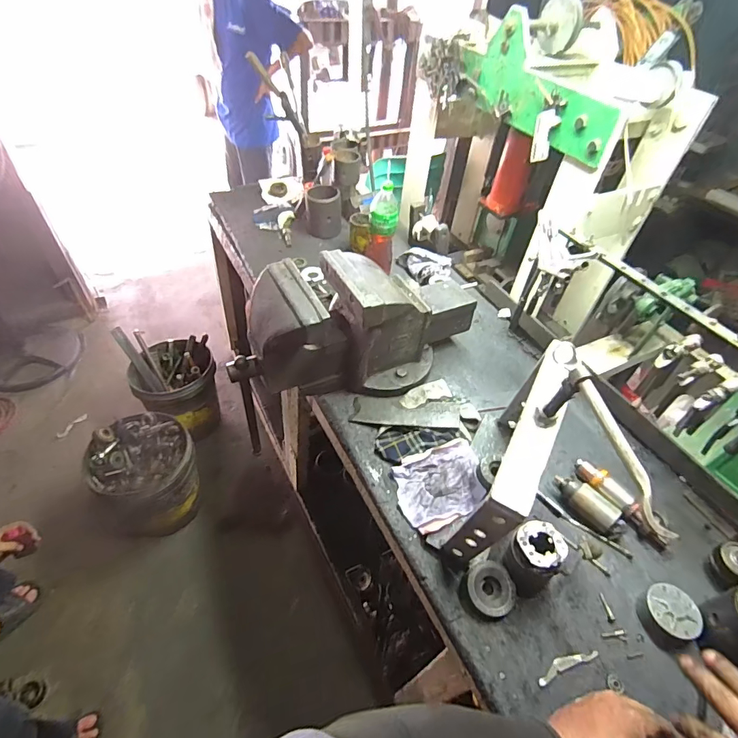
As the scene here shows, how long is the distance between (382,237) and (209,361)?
91.8cm

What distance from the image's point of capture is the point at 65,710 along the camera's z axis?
49.84 inches

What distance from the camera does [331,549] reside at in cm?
144.7

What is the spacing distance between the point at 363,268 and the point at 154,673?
133.0cm

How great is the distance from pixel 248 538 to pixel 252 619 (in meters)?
0.255

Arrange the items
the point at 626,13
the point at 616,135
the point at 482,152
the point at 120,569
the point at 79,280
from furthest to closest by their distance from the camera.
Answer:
the point at 79,280 → the point at 482,152 → the point at 120,569 → the point at 626,13 → the point at 616,135

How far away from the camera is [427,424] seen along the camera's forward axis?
88.8cm

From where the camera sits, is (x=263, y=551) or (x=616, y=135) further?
(x=263, y=551)

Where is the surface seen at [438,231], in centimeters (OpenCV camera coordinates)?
(20.5, -40.5, 124.6)

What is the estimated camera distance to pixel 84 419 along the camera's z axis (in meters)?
1.848

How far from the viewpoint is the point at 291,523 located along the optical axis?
5.305ft

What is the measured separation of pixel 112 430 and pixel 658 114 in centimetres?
180.5

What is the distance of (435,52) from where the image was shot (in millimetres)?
1244

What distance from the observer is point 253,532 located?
1549 mm

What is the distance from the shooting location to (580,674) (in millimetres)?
635

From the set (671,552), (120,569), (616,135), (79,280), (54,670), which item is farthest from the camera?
(79,280)

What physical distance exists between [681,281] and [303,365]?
3.365 feet

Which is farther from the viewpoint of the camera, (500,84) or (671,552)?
(500,84)

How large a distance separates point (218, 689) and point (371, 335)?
119.2 centimetres

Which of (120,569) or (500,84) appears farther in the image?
(120,569)

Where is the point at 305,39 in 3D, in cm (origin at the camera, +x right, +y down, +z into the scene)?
(-27.4, -142.1, 183.0)

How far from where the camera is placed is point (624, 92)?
1.124 m

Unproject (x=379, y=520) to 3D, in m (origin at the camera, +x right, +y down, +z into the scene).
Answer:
(0.021, 0.295, 0.828)
